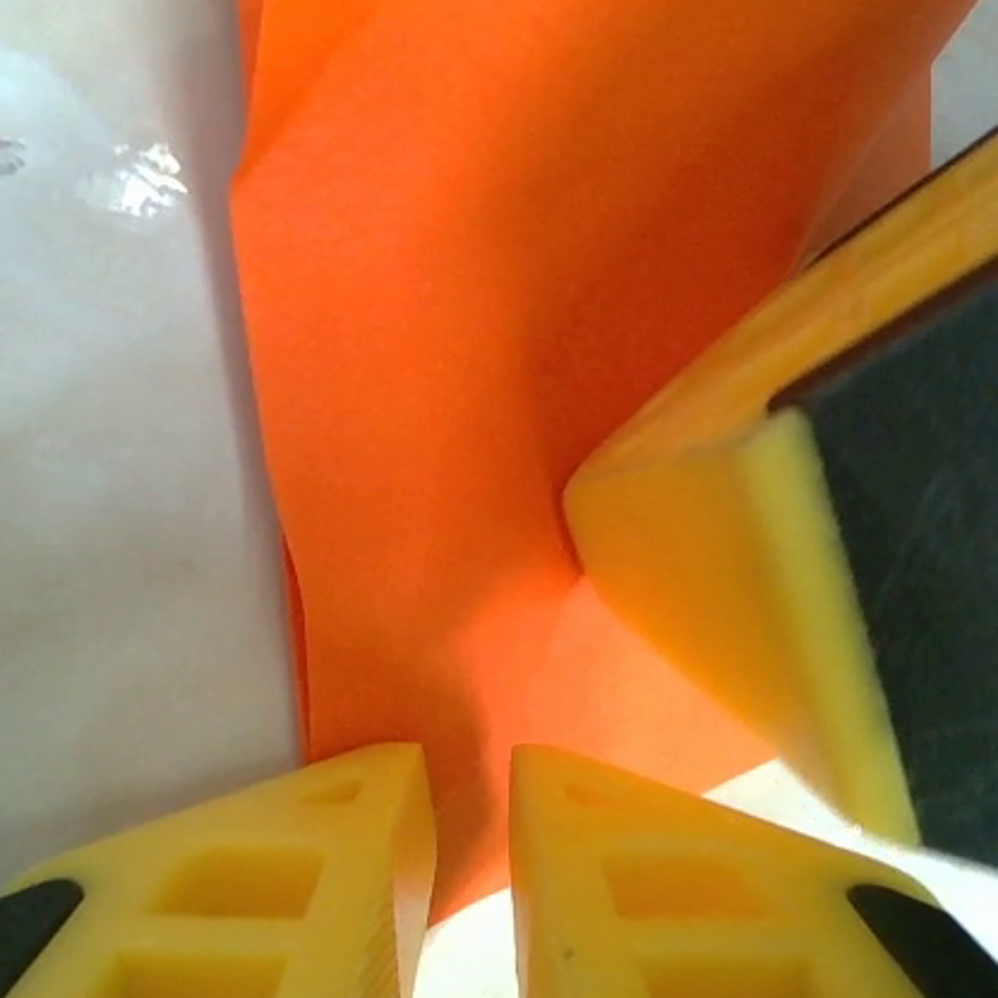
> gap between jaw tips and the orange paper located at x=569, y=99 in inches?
2.7
